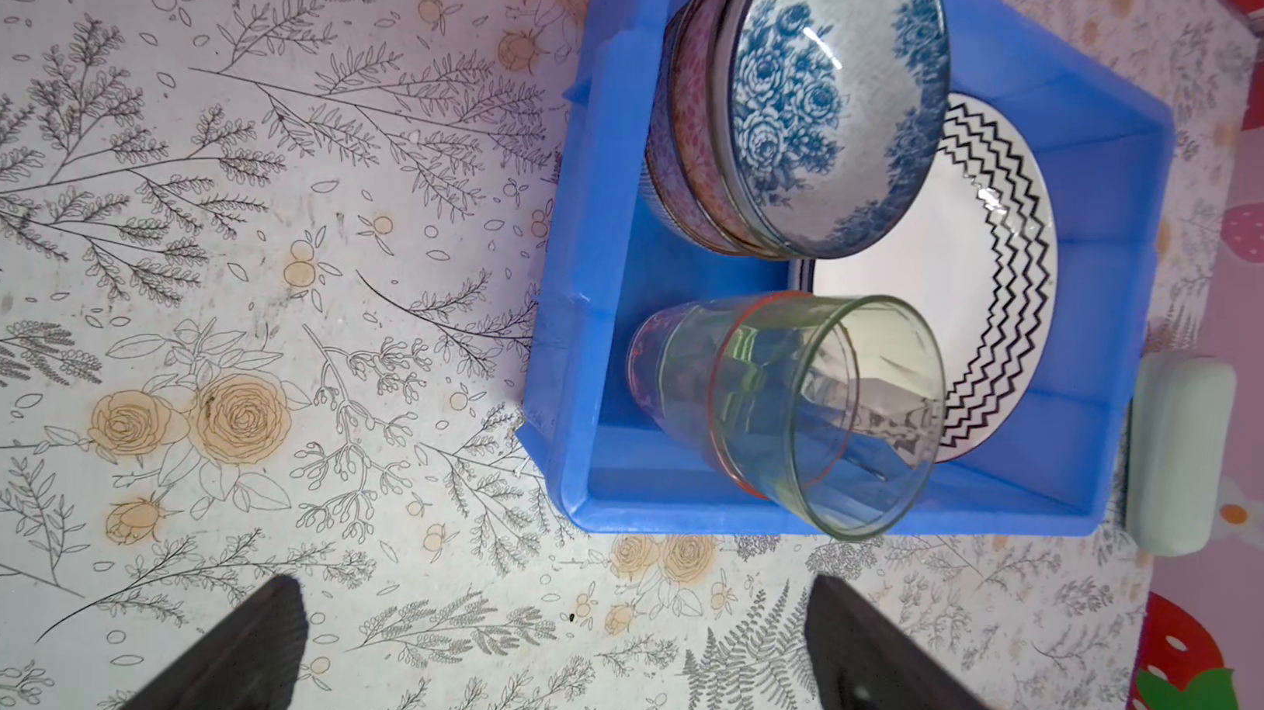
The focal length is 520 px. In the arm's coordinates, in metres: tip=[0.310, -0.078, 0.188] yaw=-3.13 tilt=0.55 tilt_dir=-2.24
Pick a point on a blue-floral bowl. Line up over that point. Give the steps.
Blue-floral bowl: at (831, 43)
Where the gripper would land: (424, 399)
Offset right in the picture ≈ 0.170 m
Offset up in the picture ≈ 0.155 m
Picture right, in the arm's axes = (cos(yaw), sin(yaw)) = (cos(-3.13), sin(-3.13)) = (-1.000, -0.012)
Picture up, in the arm's axes = (-sin(yaw), cos(yaw)) = (0.012, -1.000)
Move = offset right × picture right + offset up × picture up = 0.170 × (-1.000, -0.012) + 0.155 × (0.012, -1.000) = (-0.168, -0.157) m
Goal = tip + move = (0.310, -0.078) + (-0.168, -0.157) = (0.142, -0.235) m
Distance to move = √((-0.168)² + (-0.157)²) = 0.230 m
Lined up to begin with (within 0.02 m)? 0.230 ≥ 0.02, so no
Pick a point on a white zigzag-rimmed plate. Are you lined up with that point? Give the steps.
White zigzag-rimmed plate: at (966, 259)
Where the gripper would land: (424, 399)
Offset right in the picture ≈ 0.360 m
Offset up in the picture ≈ 0.068 m
Picture right, in the arm's axes = (cos(yaw), sin(yaw)) = (cos(-3.13), sin(-3.13)) = (-1.000, -0.012)
Picture up, in the arm's axes = (-sin(yaw), cos(yaw)) = (0.012, -1.000)
Move = offset right × picture right + offset up × picture up = 0.360 × (-1.000, -0.012) + 0.068 × (0.012, -1.000) = (-0.359, -0.072) m
Goal = tip + move = (0.310, -0.078) + (-0.359, -0.072) = (-0.049, -0.150) m
Distance to move = √((-0.359)² + (-0.072)²) = 0.366 m
Lined up (within 0.02 m)? 0.366 ≥ 0.02, so no
